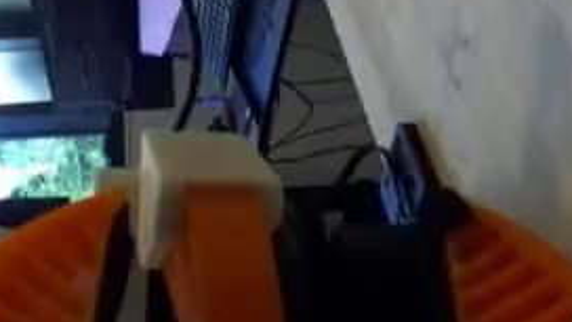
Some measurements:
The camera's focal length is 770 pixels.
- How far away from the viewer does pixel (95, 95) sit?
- 2.034 metres
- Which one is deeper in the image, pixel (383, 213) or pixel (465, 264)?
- pixel (383, 213)
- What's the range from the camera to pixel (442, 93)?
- 0.455 metres
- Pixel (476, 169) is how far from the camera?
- 0.415 metres
